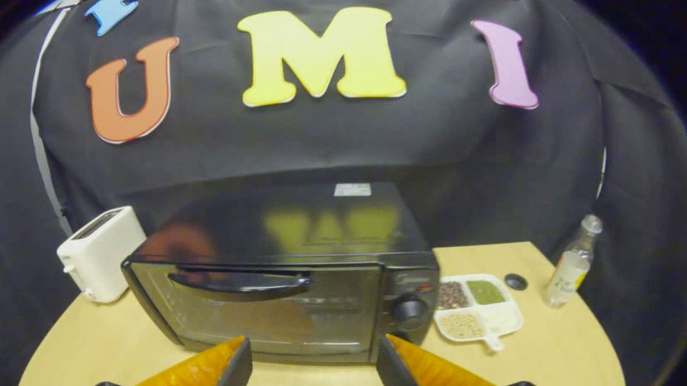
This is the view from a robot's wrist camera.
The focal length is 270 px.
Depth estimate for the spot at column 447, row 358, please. 28 centimeters
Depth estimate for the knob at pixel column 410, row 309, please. 21 centimeters
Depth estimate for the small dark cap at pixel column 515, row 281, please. 42 centimeters
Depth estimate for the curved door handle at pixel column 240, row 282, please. 20 centimeters
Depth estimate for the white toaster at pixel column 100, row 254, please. 35 centimeters
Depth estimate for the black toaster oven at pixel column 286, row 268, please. 21 centimeters
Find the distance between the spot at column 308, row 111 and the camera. 56 centimeters
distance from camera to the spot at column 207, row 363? 9 centimeters
